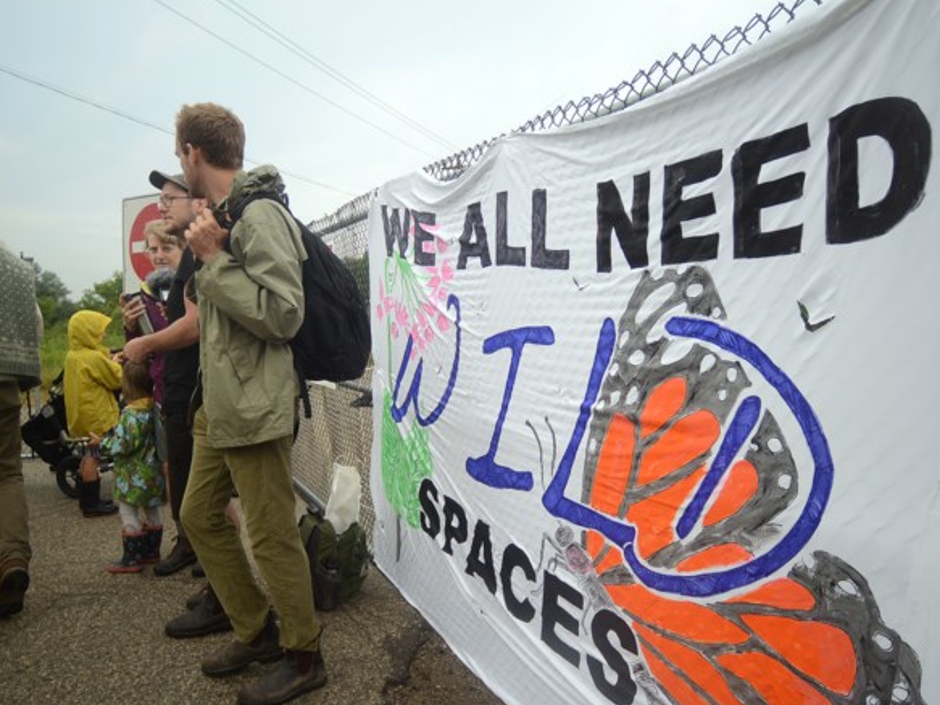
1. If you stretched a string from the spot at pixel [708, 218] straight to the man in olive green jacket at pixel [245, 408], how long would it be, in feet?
3.7 ft
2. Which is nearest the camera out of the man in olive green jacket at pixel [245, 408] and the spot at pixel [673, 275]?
the spot at pixel [673, 275]
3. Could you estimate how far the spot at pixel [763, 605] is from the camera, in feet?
4.1 ft
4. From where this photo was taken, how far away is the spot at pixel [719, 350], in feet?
4.3 ft
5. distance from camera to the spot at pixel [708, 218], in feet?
4.4 ft
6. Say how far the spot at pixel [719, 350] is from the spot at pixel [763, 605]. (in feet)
1.5 ft
